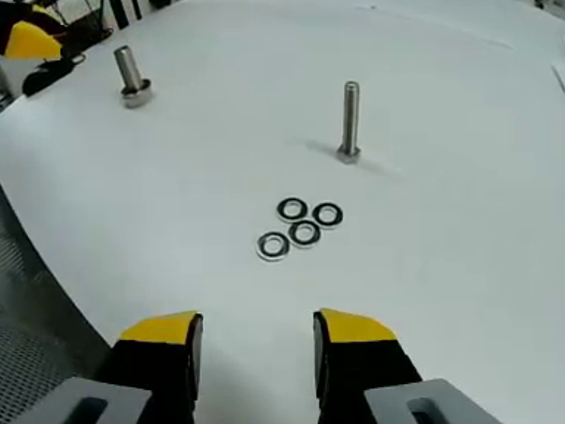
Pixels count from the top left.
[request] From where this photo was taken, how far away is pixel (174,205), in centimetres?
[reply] 21.3 cm.
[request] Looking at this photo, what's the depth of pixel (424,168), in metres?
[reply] 0.216 m.
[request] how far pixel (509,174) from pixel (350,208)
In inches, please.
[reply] 5.7 in.
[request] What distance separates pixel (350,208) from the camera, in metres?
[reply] 0.200 m.
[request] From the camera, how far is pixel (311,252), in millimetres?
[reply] 183 mm.
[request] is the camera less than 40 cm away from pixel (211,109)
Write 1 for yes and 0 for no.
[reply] 1
